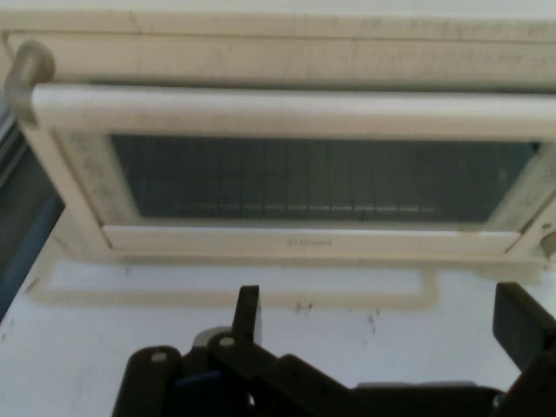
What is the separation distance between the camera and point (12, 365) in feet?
1.62

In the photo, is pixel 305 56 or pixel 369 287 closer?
pixel 305 56

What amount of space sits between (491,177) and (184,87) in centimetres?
28.1

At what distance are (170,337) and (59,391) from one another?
0.352 feet

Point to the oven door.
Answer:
(313, 182)

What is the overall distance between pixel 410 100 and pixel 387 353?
0.929ft

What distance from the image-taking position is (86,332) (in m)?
0.51

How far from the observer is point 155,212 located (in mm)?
516

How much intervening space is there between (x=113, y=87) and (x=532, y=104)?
26.2 centimetres

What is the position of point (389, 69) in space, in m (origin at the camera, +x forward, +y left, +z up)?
(0.327, -0.069, 0.086)

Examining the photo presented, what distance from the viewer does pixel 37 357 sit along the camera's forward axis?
50.0 cm

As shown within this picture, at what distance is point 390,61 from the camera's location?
32.2cm

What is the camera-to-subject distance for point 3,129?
2.056 feet

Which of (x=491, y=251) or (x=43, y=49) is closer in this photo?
(x=43, y=49)

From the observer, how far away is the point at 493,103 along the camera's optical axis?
320 millimetres

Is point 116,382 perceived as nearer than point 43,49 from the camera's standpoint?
No

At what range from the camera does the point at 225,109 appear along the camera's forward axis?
0.29 m

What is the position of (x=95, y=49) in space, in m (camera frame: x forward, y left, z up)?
(0.318, 0.110, 0.095)
